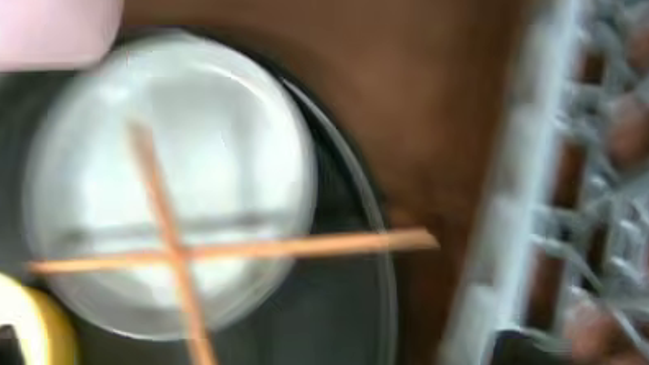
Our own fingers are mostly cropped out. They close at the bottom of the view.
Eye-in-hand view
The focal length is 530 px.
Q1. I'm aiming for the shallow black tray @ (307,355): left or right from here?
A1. right

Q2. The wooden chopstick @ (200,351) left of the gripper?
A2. Yes.

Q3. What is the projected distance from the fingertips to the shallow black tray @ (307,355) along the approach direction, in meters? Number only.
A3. 0.154

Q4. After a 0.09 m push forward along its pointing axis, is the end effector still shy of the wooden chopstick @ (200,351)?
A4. Yes.

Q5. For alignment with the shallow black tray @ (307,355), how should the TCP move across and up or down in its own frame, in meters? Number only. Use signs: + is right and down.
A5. 0.030, 0.153

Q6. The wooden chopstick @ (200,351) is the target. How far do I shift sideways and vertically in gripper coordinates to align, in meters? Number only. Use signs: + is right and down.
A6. -0.030, 0.152

